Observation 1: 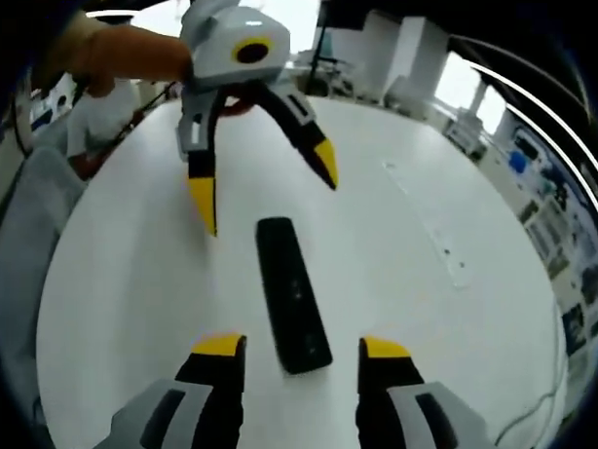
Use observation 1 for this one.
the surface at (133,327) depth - 12.5 cm
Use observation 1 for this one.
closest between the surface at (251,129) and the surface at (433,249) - the surface at (433,249)
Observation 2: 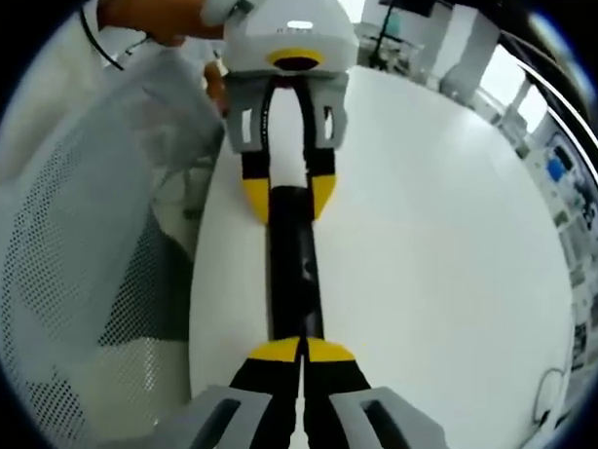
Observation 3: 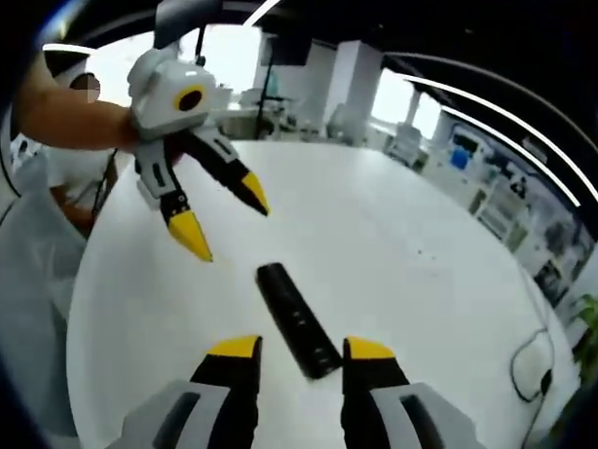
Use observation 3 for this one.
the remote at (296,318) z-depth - 19.9 cm
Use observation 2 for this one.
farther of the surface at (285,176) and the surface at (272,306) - the surface at (285,176)
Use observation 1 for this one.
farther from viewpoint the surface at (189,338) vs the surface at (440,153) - the surface at (440,153)
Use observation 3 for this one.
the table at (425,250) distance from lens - 36.9 cm
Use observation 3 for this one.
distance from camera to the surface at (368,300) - 25.1 cm
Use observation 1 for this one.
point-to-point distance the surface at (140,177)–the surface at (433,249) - 45.4 cm
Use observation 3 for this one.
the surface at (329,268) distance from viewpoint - 28.6 cm
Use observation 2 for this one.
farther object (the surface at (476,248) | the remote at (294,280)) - the surface at (476,248)
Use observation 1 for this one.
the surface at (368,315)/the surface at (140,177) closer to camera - the surface at (368,315)
